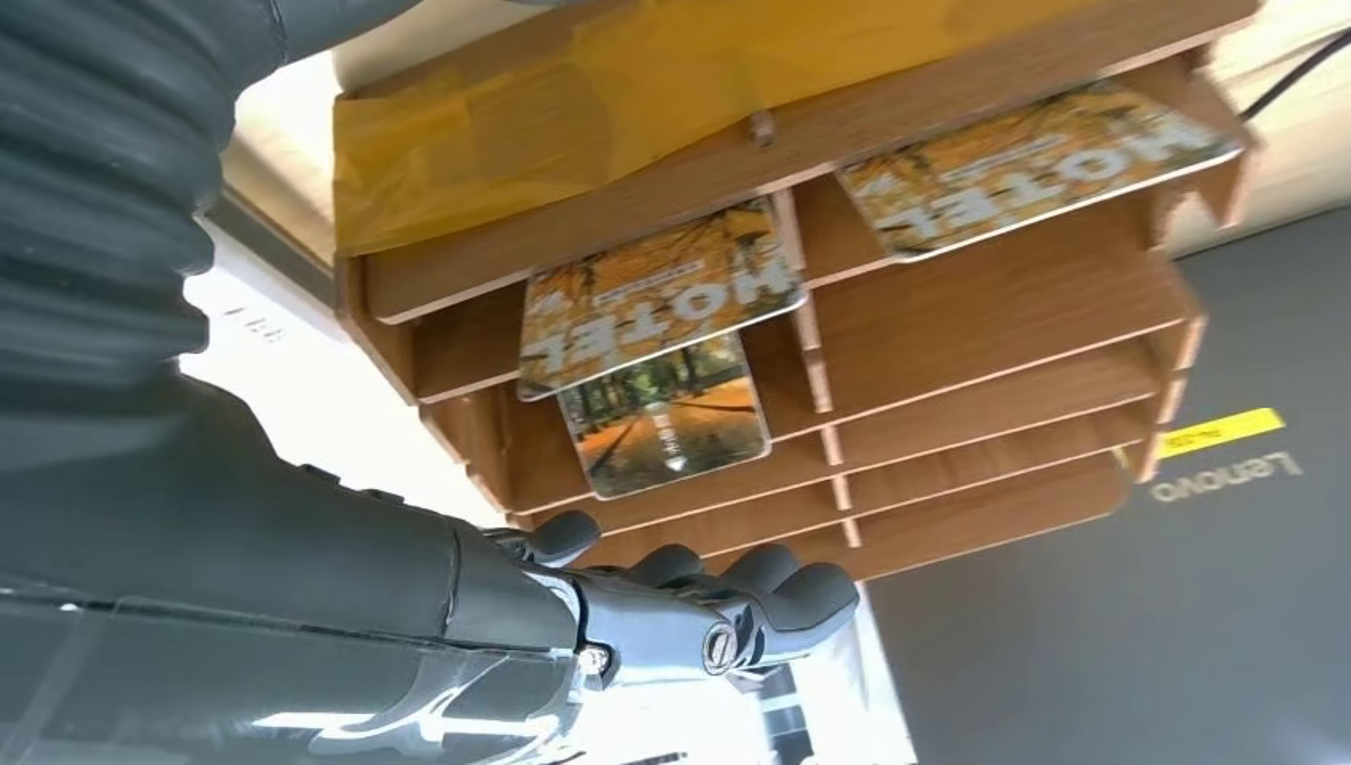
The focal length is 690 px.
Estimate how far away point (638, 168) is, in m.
0.152
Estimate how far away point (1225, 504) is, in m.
0.316
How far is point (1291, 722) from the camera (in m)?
0.275
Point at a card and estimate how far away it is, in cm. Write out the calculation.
Location: (663, 418)
Edge pixels: (575, 447), (753, 392)
Size in pixels = √((753 − 575)² + (447 − 392)²) = 186 px
Real size ≈ 5.4 cm
Distance = focal length × real size / size in pixels = 690 × 5.4 / 186 = 20.0 cm
